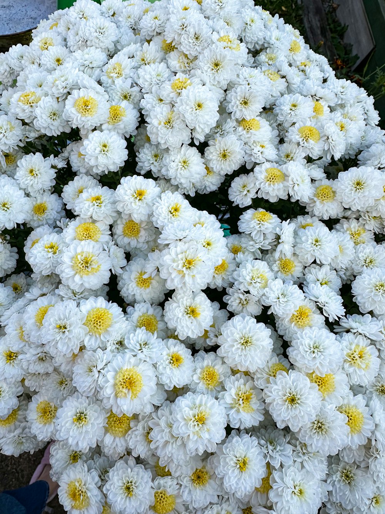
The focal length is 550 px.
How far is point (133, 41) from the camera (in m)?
0.567
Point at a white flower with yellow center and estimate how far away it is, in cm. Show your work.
Position in the image: (240, 464)
Edges: (237, 430), (241, 498)
Size in pixels = sqrt((241 - 237)^2 + (498 - 430)^2) = 68 px
True size ≈ 4.9 cm
Depth = focal length * true size / size in pixels = 550 * 4.9 / 68 = 39.6 cm
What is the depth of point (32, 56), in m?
0.577
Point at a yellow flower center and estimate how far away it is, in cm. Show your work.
Position in the image: (77, 494)
Edges: (73, 480), (82, 510)
Size in pixels = sqrt((82 - 73)^2 + (510 - 480)^2) = 31 px
True size ≈ 2.4 cm
Depth = focal length * true size / size in pixels = 550 * 2.4 / 31 = 42.6 cm
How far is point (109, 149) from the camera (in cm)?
47.9
